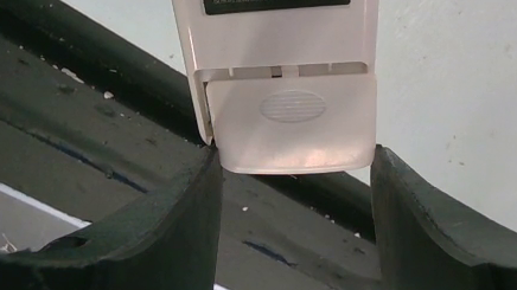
**Figure out the length of the small white plastic cover at (279, 126). (Unit: cm) Tell me briefly.**
Best guess, 4.7cm.

**camera to the small white plastic cover at (279, 126) distance pls
(Unit: cm) Tell me briefly.**
13.5cm or so.

